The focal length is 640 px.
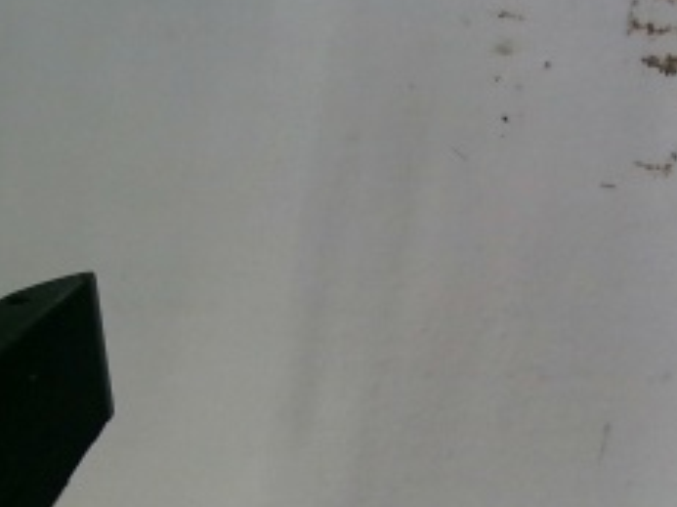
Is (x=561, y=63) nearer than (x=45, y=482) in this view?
No

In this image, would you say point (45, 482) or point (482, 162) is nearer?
point (45, 482)

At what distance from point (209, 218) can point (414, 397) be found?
0.092 meters

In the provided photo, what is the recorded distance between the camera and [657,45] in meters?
0.204

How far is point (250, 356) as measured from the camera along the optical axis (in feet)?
0.712

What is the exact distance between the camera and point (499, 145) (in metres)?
0.208

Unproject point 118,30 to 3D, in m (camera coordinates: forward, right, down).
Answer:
(0.204, -0.069, -0.071)

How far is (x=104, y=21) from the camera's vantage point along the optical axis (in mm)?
203

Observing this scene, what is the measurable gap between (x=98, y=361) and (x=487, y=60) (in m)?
0.160

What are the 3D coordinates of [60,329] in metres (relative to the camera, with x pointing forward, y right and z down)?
(0.083, -0.036, 0.010)

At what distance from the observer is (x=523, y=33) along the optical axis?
0.203 meters

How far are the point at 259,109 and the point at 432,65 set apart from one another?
0.057 meters

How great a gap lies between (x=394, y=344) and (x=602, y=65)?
11.4cm

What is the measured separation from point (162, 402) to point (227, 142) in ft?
0.299

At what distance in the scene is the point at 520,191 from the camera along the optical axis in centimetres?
21.0

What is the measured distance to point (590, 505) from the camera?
0.224 meters

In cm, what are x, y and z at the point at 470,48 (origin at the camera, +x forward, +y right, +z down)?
(20.4, 4.3, -6.6)

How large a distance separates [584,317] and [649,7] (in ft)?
0.340

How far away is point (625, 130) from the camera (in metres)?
0.207

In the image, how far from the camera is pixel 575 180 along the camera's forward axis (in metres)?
0.209
